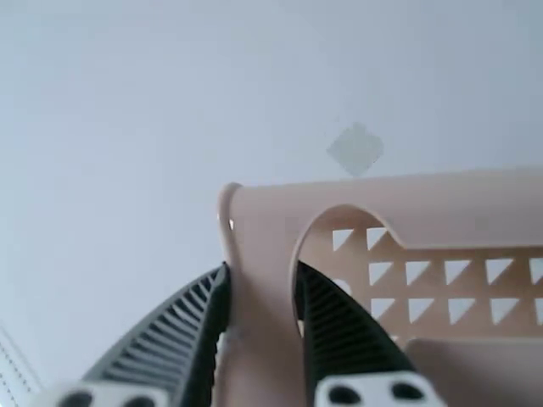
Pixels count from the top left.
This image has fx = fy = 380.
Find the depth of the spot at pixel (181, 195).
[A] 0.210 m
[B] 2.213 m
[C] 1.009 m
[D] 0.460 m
[D]

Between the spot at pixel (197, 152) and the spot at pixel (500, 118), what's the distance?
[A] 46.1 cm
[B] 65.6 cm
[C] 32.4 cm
[C]

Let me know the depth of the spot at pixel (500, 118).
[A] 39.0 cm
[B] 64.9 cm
[A]

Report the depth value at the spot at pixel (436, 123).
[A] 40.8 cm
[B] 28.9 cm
[A]

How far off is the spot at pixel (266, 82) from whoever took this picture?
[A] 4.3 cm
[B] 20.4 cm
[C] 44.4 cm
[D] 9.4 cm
[C]

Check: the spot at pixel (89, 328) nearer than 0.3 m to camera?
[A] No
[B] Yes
[A]

